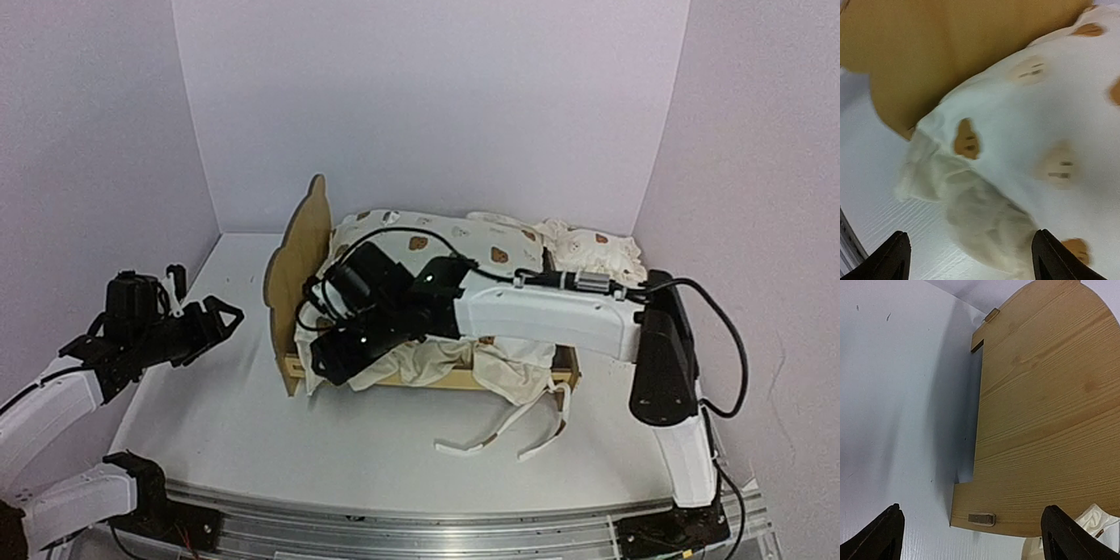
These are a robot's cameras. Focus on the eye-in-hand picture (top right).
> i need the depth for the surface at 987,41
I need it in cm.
19.2cm
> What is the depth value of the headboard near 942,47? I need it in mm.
163mm
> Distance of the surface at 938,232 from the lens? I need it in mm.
277mm
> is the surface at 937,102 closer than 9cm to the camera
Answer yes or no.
No
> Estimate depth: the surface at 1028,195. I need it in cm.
16.4cm
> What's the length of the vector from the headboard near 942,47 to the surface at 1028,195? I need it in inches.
5.9in
